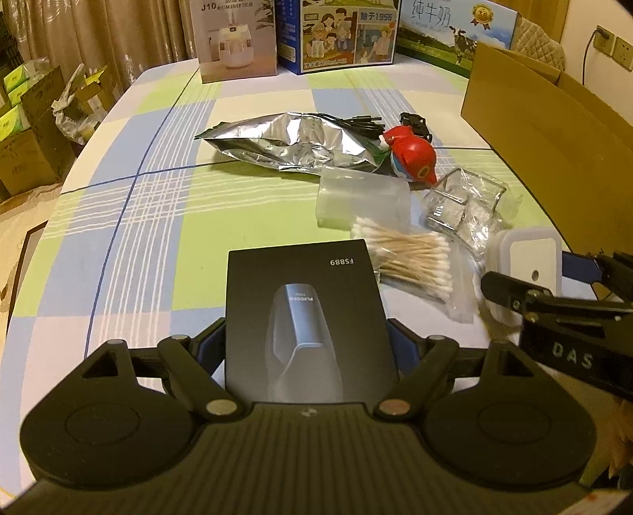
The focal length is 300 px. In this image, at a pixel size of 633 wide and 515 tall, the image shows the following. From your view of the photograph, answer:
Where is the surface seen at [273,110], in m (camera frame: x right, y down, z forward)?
(-0.047, -0.186, 0.359)

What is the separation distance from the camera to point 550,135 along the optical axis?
0.216m

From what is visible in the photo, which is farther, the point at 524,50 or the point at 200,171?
the point at 524,50

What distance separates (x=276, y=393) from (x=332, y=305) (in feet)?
0.159

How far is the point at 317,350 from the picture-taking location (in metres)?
0.124

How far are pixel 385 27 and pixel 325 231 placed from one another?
47.0cm

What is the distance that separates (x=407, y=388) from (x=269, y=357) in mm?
71

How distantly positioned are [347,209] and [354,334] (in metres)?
0.117

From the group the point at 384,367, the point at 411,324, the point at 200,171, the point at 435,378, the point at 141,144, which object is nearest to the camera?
the point at 435,378

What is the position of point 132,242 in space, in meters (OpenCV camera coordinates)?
(-0.154, -0.008, 0.225)

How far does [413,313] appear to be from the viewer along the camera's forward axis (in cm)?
18.7

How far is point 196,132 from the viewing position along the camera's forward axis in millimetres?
330

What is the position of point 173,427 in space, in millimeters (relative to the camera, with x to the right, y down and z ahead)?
(-29, 37, 50)

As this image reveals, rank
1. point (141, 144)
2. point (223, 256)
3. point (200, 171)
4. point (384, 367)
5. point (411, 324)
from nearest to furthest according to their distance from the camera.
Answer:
1. point (384, 367)
2. point (411, 324)
3. point (223, 256)
4. point (200, 171)
5. point (141, 144)

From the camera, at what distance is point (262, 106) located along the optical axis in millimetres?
368

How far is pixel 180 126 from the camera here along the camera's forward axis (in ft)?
1.121

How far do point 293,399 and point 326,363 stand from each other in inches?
0.83

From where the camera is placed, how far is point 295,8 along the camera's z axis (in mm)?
346

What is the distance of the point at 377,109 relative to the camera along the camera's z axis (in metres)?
0.369

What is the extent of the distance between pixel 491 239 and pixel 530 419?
0.151 meters

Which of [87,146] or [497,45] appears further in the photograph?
[497,45]

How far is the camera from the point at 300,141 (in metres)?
0.265

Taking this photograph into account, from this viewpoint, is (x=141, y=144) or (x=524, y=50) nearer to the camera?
(x=141, y=144)
